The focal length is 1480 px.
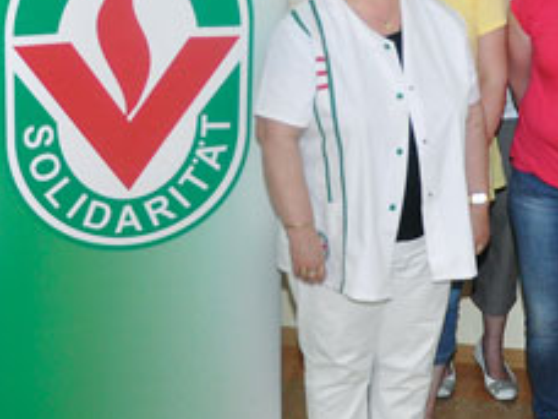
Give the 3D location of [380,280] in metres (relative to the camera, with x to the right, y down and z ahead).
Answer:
(0.22, 0.15, 3.24)

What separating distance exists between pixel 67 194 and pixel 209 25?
1.68 ft

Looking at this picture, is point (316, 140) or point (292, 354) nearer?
point (316, 140)

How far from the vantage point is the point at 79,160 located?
340 cm

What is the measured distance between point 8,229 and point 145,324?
0.42m

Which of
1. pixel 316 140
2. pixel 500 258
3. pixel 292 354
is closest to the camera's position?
pixel 316 140

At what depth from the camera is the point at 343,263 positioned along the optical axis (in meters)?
3.25

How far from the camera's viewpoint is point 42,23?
3299 mm

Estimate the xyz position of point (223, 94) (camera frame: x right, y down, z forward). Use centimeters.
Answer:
(-13, -27, 346)

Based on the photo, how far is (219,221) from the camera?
11.7 ft

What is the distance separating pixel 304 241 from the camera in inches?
129

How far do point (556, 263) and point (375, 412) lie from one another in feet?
1.98

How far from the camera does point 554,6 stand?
352 centimetres

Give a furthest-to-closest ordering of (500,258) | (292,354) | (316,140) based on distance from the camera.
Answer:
(292,354) → (500,258) → (316,140)

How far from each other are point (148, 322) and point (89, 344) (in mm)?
152

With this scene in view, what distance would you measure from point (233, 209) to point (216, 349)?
0.36m

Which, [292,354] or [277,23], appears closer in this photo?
[277,23]

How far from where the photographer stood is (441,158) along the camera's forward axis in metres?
3.26

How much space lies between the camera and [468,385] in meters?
4.58

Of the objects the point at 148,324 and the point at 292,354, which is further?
the point at 292,354

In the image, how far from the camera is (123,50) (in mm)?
3345

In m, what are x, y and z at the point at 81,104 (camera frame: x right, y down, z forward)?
(-0.45, -0.24, 3.36)

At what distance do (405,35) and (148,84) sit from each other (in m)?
0.60
